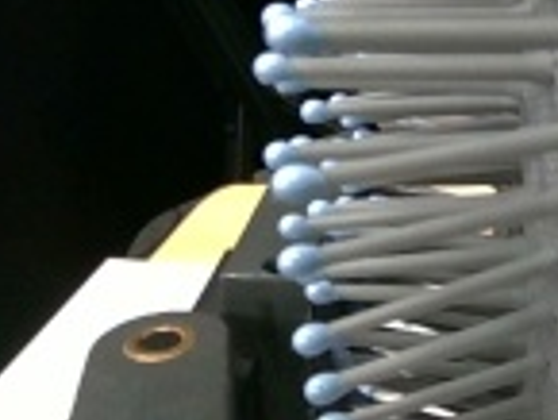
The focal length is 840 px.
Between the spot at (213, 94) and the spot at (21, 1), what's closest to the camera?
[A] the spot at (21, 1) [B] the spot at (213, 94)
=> A
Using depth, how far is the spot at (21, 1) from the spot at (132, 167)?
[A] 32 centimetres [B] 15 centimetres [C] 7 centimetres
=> A
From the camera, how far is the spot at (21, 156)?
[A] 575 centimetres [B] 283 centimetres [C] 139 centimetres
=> C
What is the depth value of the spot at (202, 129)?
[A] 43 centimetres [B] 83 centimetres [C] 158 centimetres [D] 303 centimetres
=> C
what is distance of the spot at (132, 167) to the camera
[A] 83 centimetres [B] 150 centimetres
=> B
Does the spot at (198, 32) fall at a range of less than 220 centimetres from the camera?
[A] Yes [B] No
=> A
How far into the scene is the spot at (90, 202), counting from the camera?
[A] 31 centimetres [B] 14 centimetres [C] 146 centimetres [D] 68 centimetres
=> C
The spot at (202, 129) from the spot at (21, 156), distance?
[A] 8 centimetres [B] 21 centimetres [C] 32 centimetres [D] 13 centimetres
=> C
